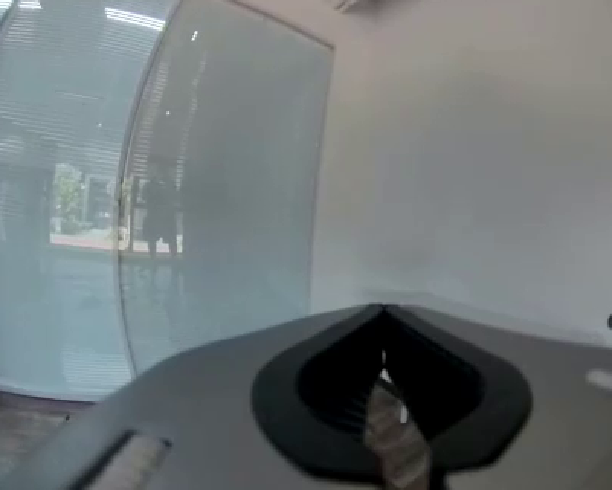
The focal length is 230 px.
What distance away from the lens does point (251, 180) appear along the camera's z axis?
1.245m

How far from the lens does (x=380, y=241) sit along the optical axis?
4.138 ft

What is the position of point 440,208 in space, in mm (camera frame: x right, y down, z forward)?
(599, -153, 909)

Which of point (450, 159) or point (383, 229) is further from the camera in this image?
point (383, 229)

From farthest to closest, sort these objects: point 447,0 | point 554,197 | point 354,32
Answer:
1. point 354,32
2. point 447,0
3. point 554,197

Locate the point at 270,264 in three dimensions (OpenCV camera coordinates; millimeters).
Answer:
(-204, 116, 1397)

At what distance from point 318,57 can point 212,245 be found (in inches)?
51.30

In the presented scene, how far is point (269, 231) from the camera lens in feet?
4.436

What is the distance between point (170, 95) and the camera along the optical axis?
3.163 ft

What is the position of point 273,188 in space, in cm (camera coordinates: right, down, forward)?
(-18.8, -31.3, 131.0)

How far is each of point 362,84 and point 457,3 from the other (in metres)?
0.838

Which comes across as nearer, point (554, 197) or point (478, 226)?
point (554, 197)

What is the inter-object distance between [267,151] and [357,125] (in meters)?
0.660

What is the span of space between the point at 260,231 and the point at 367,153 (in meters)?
0.806

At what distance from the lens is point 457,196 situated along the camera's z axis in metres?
0.829

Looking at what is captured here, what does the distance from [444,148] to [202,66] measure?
129.7cm

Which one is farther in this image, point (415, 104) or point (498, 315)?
point (415, 104)

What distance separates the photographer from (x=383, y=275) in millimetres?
1249

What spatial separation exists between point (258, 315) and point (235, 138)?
0.999 meters

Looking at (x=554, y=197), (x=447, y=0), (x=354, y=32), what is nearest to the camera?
(x=554, y=197)

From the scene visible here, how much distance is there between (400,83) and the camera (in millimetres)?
1077

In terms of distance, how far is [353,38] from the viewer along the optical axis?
1.253m

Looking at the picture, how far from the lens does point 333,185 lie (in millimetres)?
1436
